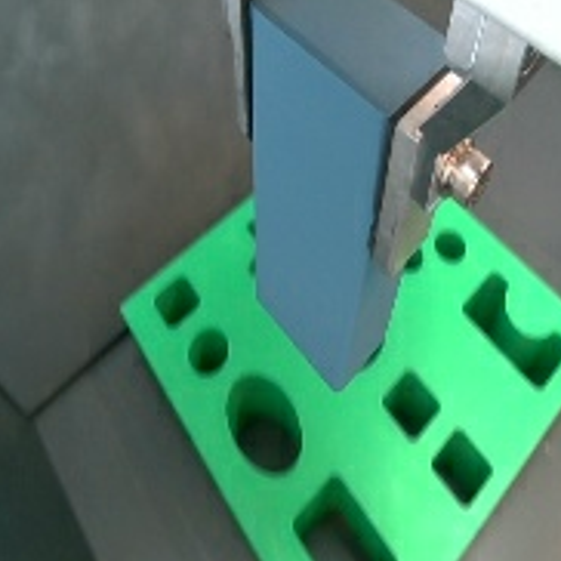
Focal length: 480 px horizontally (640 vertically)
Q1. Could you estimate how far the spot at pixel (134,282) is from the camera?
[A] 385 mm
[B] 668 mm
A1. A

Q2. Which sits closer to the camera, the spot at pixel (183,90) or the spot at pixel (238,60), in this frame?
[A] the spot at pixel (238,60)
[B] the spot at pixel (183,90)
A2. A

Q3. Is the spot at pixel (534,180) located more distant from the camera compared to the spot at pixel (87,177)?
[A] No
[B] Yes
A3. B

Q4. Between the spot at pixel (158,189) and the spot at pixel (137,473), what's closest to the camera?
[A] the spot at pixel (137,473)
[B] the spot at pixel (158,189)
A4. A

